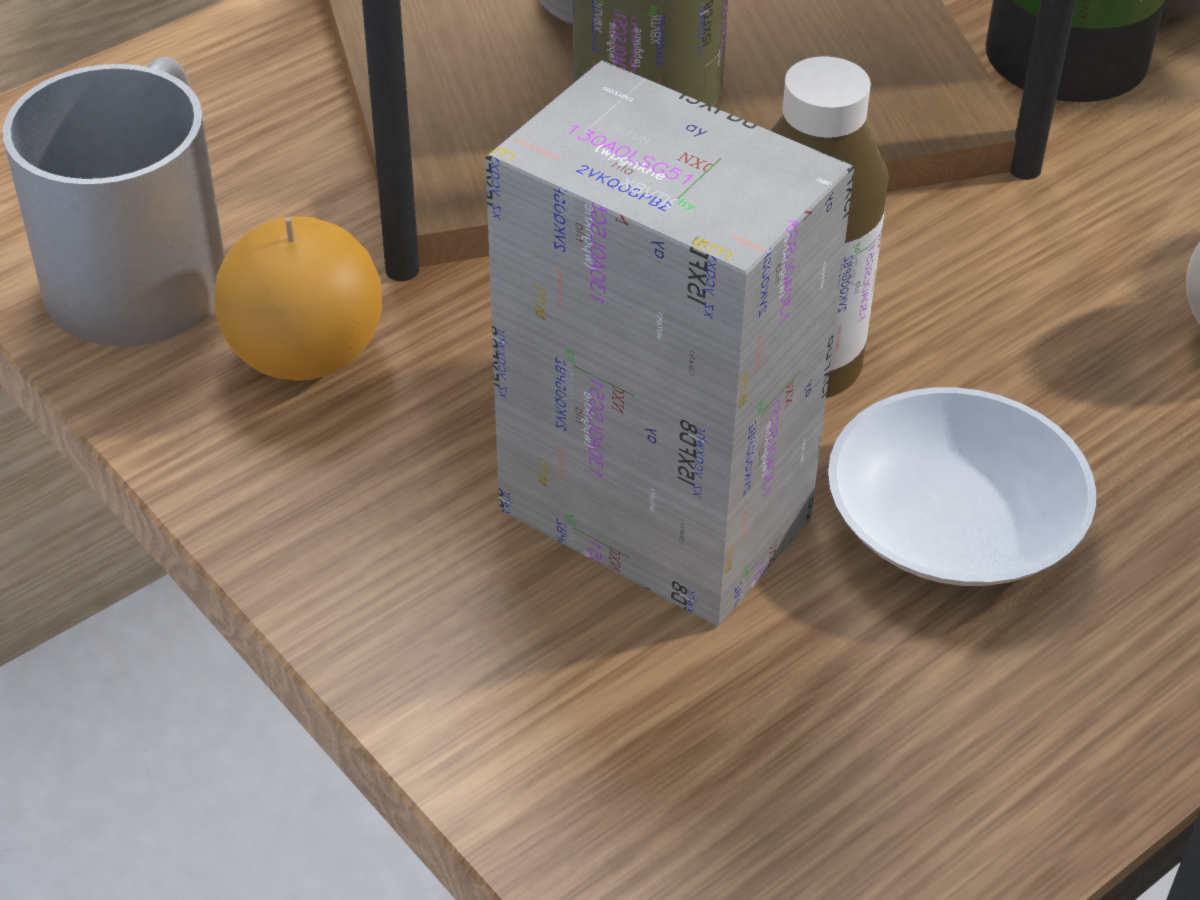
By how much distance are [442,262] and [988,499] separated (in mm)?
249

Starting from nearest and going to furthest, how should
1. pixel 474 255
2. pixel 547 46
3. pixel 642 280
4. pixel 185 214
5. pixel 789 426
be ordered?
1. pixel 642 280
2. pixel 789 426
3. pixel 185 214
4. pixel 474 255
5. pixel 547 46

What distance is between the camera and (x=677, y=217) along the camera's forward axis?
62.7 centimetres

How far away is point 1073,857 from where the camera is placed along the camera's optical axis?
66.5 centimetres

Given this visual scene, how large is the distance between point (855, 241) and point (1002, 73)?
0.243 meters

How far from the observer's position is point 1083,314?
2.770 ft

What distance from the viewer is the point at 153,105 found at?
0.827 metres

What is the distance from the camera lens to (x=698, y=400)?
25.92 inches

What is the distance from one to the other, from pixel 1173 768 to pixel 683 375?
0.212 metres

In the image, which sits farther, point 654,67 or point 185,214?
point 654,67

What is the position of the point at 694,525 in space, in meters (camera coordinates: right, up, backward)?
(0.032, -0.026, -0.700)

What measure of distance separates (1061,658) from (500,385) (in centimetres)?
21.7

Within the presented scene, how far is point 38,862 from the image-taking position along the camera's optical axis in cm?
154.8

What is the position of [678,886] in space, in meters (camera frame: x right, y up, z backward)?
(0.025, -0.138, -0.656)

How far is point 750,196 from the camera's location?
63.4 cm

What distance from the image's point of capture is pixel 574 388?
2.275 feet

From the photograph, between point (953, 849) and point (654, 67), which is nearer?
point (953, 849)
